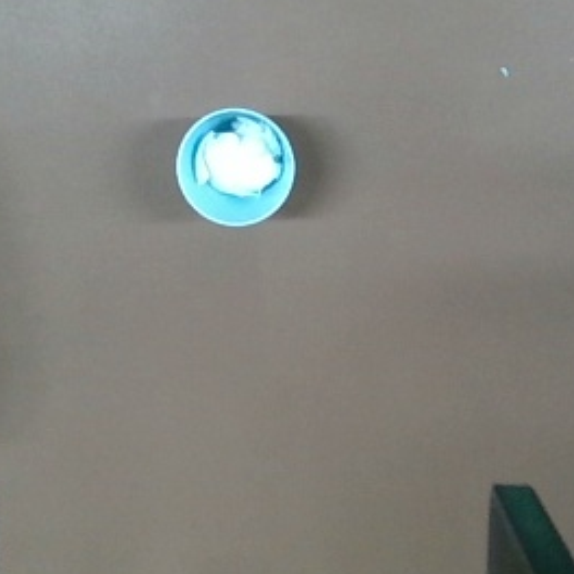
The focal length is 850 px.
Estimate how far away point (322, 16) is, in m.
0.614
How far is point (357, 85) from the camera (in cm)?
62.3
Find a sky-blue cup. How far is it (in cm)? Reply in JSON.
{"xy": [229, 211], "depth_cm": 58.5}
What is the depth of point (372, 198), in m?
0.637
